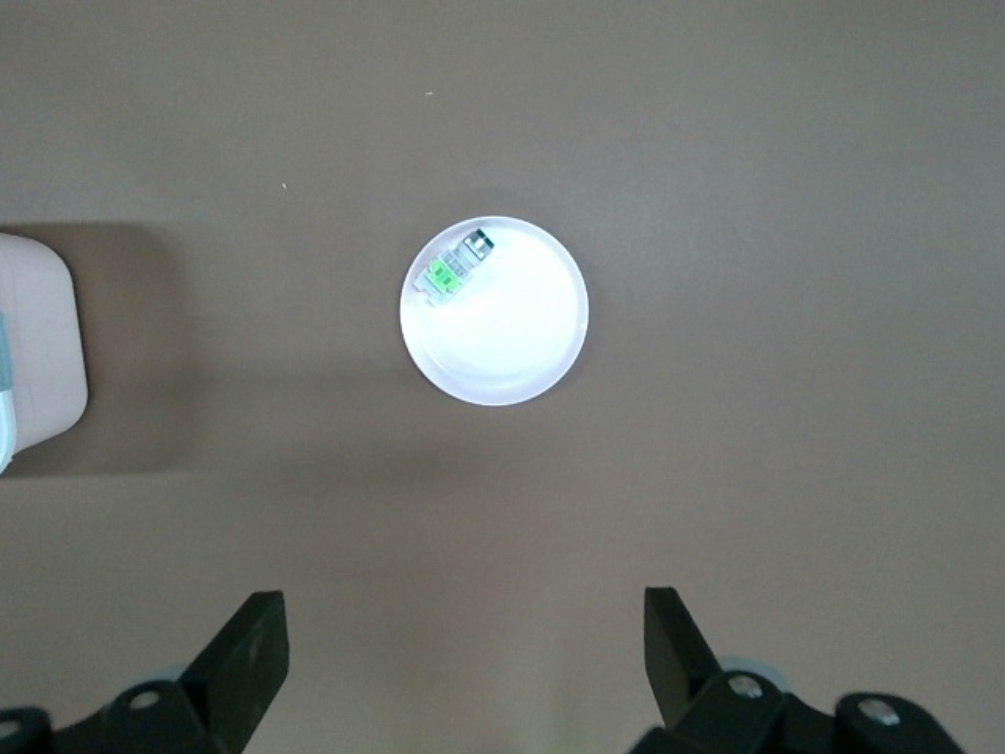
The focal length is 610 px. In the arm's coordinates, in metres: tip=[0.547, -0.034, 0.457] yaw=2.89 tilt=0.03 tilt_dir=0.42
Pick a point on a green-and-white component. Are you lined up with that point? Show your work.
Green-and-white component: at (448, 274)
Spot straight below the gripper: (502, 376)
Offset right in the image ≈ -0.049 m
Offset up in the image ≈ 0.102 m
Image right, in the arm's axes = (cos(yaw), sin(yaw)) = (cos(2.89), sin(2.89)) = (-0.969, 0.249)
Image up, in the arm's axes = (-sin(yaw), cos(yaw)) = (-0.249, -0.969)
Move = offset right × image right + offset up × image up = -0.049 × (-0.969, 0.249) + 0.102 × (-0.249, -0.969) = (0.022, -0.111) m
New position = tip + move = (0.547, -0.034) + (0.022, -0.111) = (0.569, -0.145) m
Length of the move = √(0.022² + (-0.111)²) = 0.113 m
Lined up (within 0.02 m)? 0.113 ≥ 0.02, so no
